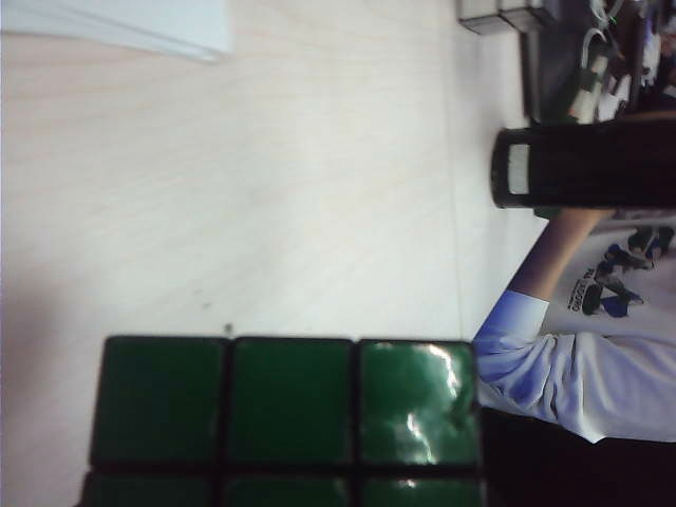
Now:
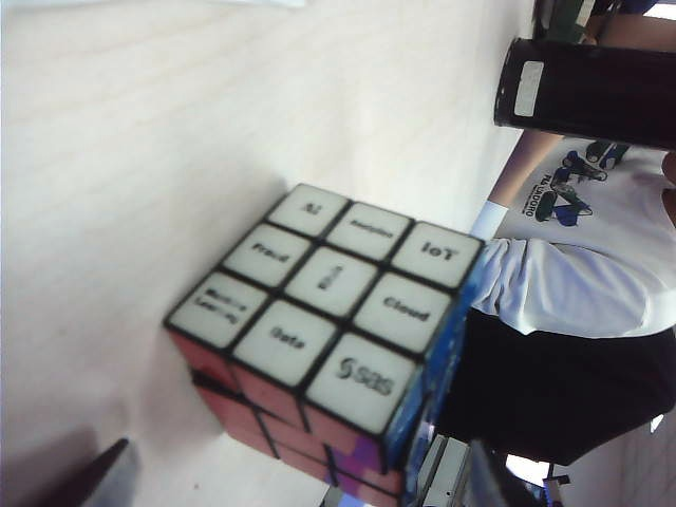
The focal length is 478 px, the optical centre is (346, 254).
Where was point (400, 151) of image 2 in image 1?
[361, 206]
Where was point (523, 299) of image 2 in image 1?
[580, 398]
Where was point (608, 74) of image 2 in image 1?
[591, 145]
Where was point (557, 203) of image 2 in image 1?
[603, 295]
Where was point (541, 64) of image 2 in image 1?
[525, 146]
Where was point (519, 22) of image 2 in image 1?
[503, 115]
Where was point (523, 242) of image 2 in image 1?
[571, 336]
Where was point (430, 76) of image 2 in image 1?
[386, 144]
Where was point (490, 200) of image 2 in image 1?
[527, 294]
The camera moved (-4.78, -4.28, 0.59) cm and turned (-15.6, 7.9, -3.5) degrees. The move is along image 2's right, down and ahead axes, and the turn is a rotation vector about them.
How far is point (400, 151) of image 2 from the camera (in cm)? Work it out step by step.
Same point in image 1: (361, 206)
Lens distortion: small
Without the rotation = (361, 206) rotated by (15.6, -7.9, 3.5) degrees = (301, 66)
Disparity in x = 301 - 400 = -99 px
Pixels from centre = 301 - 346 = -45 px
Depth = (focal length × move right - pixels from centre × move ahead) / disparity = (478 × (-4.78) - (-45) × 0.59) / (-99) = (-2284.84 - (-26.55)) / (-99) = -2258.29 / (-99) = 22.8 cm
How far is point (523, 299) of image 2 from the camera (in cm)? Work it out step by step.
Same point in image 1: (580, 398)
Lens distortion: small
Without the rotation = (580, 398) rotated by (15.6, -7.9, 3.5) degrees = (490, 270)
Disparity in x = 490 - 523 = -33 px
Pixels from centre = 490 - 346 = 144 px
Depth = (focal length × move right - pixels from centre × move ahead) / disparity = (478 × (-4.78) - 144 × 0.59) / (-33) = (-2284.84 - 84.96) / (-33) = -2369.8 / (-33) = 71.8 cm
